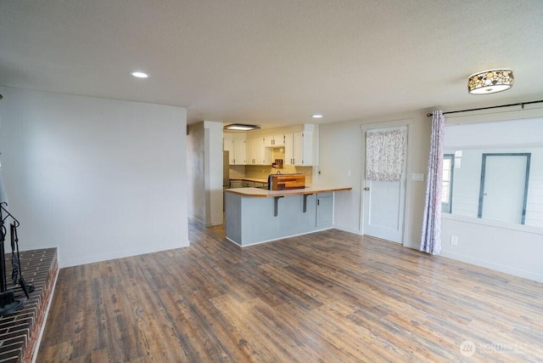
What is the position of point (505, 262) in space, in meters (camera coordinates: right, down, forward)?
(3.18, 1.09, 3.55)

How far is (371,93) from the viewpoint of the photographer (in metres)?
3.35

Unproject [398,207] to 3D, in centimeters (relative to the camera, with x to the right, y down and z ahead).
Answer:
(233, 47, 480)

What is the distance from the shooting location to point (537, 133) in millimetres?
3264

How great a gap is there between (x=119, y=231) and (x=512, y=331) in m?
4.77

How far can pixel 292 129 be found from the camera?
6.31 metres

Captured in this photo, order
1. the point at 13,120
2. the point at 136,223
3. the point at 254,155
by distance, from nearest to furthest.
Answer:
the point at 13,120 → the point at 136,223 → the point at 254,155

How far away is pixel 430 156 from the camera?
4.11 m

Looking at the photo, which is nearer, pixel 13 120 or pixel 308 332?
pixel 308 332

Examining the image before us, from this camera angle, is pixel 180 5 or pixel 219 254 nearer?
pixel 180 5

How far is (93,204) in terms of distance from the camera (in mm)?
3740

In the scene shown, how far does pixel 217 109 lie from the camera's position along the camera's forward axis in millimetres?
4387

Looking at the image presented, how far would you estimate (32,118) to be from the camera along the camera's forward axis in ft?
10.8

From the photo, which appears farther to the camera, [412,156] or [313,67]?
[412,156]

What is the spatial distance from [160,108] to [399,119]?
4.06m

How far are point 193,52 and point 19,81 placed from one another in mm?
2317

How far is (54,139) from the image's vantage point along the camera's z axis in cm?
345

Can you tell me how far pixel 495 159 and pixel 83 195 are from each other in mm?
5762

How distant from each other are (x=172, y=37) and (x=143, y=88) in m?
1.58

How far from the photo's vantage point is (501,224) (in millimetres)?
3570

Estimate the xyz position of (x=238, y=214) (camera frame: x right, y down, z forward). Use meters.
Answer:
(-0.57, 0.58, 4.58)

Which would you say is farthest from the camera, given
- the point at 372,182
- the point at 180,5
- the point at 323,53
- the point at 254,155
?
the point at 254,155

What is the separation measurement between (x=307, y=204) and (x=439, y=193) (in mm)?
2306
